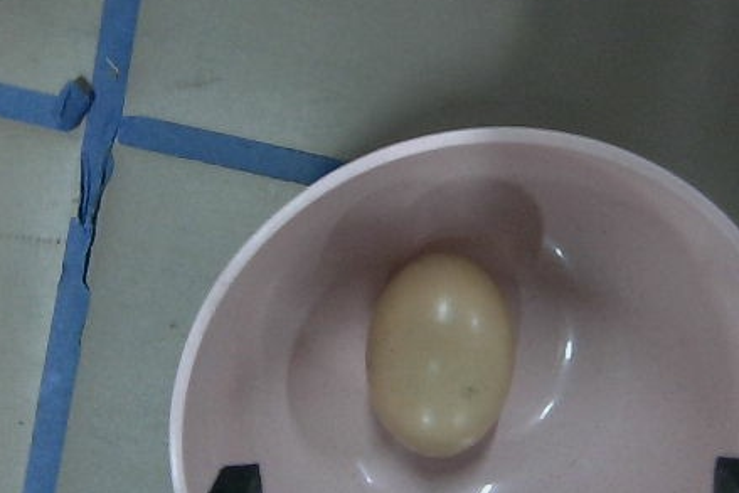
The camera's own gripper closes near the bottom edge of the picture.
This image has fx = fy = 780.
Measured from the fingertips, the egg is 2 inches away.
